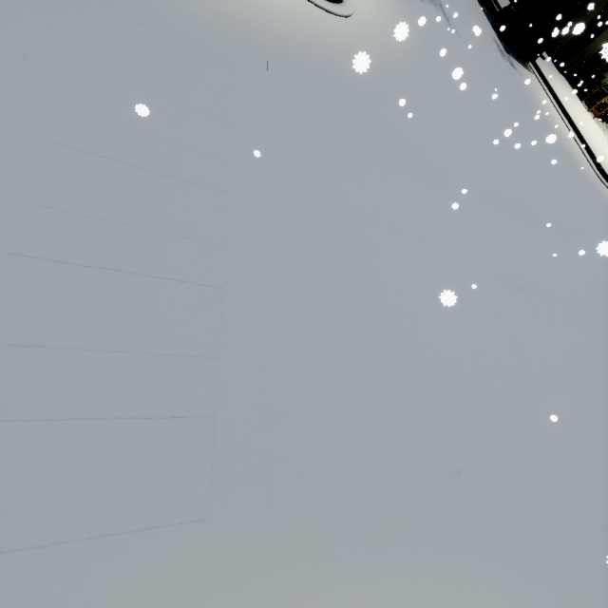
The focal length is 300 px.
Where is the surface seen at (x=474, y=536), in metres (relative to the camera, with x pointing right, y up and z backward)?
(2.08, -2.83, -3.71)

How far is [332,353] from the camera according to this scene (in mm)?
3830

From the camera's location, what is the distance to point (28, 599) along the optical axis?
199 cm

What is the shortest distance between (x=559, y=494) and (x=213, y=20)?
9.90 m

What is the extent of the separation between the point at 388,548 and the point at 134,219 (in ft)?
14.6

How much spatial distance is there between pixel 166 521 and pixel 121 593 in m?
0.47

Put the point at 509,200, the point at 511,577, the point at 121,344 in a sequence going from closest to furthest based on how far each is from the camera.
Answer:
the point at 121,344 < the point at 511,577 < the point at 509,200

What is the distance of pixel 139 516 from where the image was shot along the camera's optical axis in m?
2.39

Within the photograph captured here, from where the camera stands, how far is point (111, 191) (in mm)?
3352

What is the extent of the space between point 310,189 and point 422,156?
154 inches

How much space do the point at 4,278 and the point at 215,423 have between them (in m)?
2.21

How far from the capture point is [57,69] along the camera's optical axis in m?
3.65

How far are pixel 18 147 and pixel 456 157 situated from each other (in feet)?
29.1

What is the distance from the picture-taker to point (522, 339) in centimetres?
600

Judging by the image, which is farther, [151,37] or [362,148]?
[362,148]

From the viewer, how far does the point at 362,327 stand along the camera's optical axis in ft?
13.9

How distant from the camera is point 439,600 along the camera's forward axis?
126 inches

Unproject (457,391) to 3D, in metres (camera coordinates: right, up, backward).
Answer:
(2.31, -1.32, -4.57)

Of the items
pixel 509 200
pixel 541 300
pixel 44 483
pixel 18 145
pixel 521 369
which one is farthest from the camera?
pixel 509 200

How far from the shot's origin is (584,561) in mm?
4379

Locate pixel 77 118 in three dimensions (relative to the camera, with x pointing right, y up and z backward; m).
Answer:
(-2.62, 2.15, -3.51)

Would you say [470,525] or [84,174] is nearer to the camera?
[84,174]

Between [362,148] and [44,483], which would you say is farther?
[362,148]
